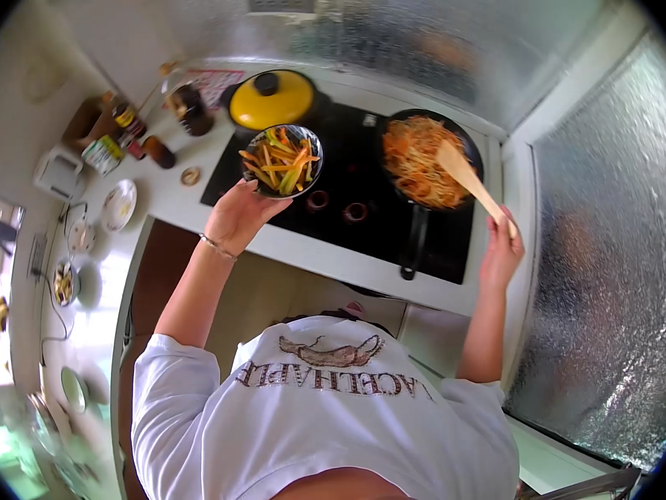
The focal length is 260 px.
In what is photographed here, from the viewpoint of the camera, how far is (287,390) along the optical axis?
22.5 centimetres

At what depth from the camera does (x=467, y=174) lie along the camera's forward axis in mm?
372

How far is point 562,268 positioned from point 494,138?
501 mm

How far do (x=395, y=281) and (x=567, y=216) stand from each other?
44.3 cm

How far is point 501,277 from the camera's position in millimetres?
330

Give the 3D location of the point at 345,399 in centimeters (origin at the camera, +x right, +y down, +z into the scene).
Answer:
(1.3, 14.8, 22.5)

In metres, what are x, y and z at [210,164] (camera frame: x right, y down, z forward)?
(-0.340, -0.237, 0.625)

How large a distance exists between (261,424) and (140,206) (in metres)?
0.72

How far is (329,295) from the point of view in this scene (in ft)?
4.39

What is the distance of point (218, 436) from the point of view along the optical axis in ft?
0.51

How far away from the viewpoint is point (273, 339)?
0.34 meters

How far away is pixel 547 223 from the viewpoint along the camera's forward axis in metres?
0.43

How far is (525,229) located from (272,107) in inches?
25.42

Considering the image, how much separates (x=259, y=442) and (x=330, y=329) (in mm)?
262

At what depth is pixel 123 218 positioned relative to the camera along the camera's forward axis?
1.913 ft

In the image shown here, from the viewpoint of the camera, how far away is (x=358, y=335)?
39.9 centimetres

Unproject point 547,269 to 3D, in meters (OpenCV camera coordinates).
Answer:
(0.464, 0.041, 0.409)

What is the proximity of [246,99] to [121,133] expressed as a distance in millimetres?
492
